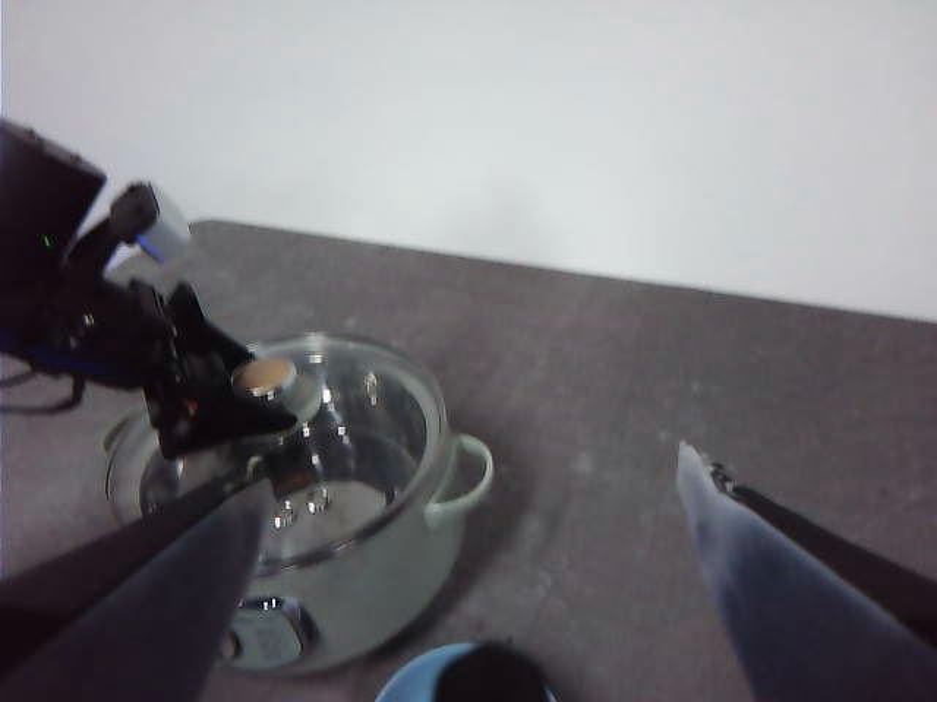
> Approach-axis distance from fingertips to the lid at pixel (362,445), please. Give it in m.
0.378 m
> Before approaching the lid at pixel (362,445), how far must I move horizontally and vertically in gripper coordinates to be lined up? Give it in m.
0.099 m left, 0.207 m down
